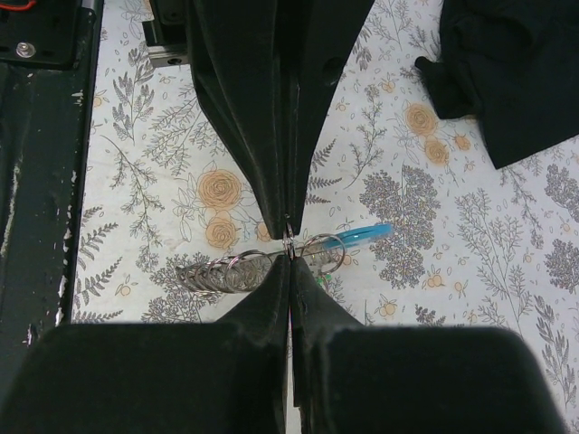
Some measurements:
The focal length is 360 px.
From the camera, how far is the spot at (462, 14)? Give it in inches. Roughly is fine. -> 17
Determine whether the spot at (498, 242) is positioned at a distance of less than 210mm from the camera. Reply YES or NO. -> NO
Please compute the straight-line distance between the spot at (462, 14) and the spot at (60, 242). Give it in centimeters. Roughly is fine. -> 50
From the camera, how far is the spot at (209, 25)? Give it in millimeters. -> 89
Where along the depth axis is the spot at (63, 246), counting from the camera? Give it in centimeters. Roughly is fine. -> 28
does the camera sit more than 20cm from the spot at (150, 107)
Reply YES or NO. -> YES
